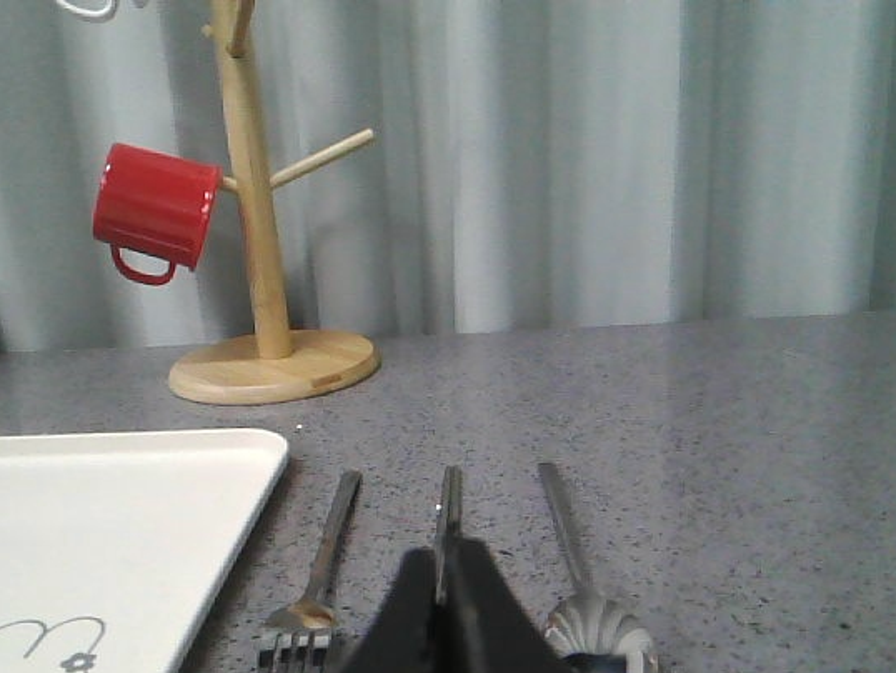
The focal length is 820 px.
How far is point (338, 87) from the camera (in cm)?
61.9
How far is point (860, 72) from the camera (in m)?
0.607
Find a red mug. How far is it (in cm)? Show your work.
Position in the image: (157, 195)
Edges: (95, 204), (206, 231)
Size in the image = √((206 - 95)² + (231 - 204)²) = 114 px
True size ≈ 6.8 cm
Depth = focal length · true size / size in the image = 820 · 6.8 / 114 = 48.9 cm
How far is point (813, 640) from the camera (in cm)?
27.9
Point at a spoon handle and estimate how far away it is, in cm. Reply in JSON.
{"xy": [548, 473], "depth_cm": 41.1}
